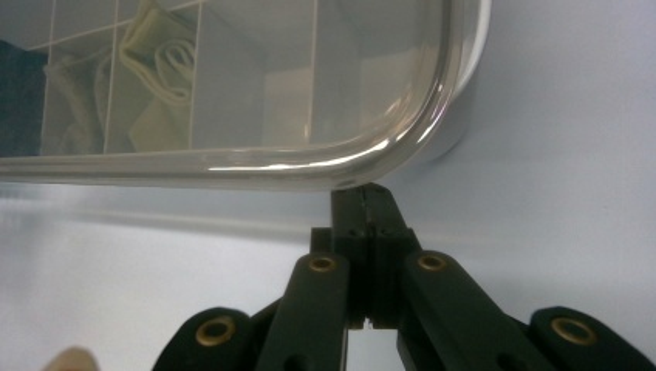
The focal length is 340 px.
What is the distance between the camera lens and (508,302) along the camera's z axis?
0.479 ft

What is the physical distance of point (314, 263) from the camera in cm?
7.5

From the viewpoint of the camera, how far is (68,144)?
0.657 ft

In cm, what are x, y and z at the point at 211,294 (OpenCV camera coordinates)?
(-7.5, 7.1, 21.7)

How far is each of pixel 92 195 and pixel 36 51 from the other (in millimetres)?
113

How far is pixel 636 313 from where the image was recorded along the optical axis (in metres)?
0.130

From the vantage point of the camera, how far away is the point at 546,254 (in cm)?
14.2

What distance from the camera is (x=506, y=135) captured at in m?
0.154

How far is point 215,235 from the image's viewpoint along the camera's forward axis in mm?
217

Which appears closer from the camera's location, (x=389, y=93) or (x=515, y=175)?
(x=515, y=175)

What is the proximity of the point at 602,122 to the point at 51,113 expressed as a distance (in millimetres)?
290

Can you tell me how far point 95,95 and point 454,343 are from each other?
0.217 m

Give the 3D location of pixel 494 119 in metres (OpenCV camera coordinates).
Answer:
(0.078, -0.031, 0.156)

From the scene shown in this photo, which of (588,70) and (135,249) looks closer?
(588,70)

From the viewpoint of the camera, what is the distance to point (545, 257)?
0.143m

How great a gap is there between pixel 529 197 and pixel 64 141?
10.06 inches

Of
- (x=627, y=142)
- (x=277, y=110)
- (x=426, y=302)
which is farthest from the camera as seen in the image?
(x=277, y=110)

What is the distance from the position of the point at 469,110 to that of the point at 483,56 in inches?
1.06

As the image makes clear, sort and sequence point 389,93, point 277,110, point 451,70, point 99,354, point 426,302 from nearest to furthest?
point 426,302 < point 451,70 < point 389,93 < point 277,110 < point 99,354

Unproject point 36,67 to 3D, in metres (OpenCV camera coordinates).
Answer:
(-0.184, -0.075, 0.211)

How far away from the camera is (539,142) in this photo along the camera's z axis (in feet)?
0.486

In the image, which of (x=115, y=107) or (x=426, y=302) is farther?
(x=115, y=107)

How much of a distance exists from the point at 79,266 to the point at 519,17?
1.153 feet
